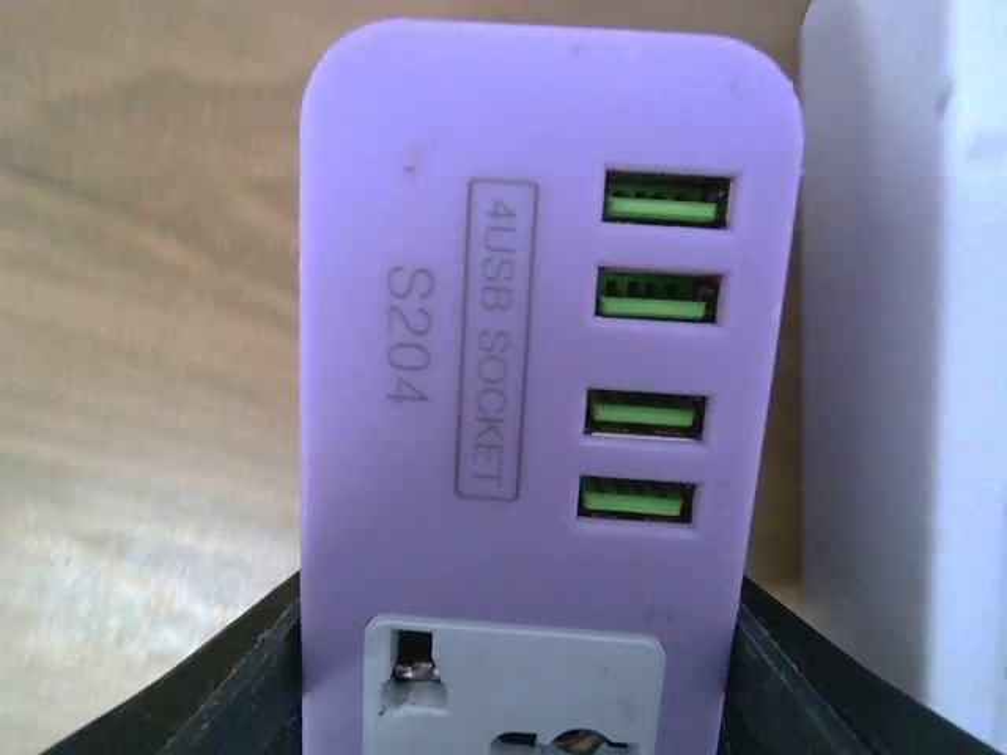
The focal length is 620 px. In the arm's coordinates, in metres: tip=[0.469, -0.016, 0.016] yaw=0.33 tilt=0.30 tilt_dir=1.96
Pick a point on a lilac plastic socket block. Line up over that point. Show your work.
Lilac plastic socket block: at (463, 145)
Where the gripper would land: (509, 591)
Gap right in the picture ≈ -0.004 m
Gap up in the picture ≈ 0.059 m
Picture right, in the arm's axes = (cos(yaw), sin(yaw)) = (cos(0.33), sin(0.33)) = (0.946, 0.324)
Picture up, in the arm's axes = (-sin(yaw), cos(yaw)) = (-0.324, 0.946)
Move = gap right × picture right + gap up × picture up = -0.004 × (0.946, 0.324) + 0.059 × (-0.324, 0.946) = (-0.023, 0.055) m
Target = tip + move = (0.469, -0.016) + (-0.023, 0.055) = (0.446, 0.039) m
Length of the move = √((-0.023)² + 0.055²) = 0.060 m
Lined up before moving (within 0.02 m)? 0.060 ≥ 0.02, so no
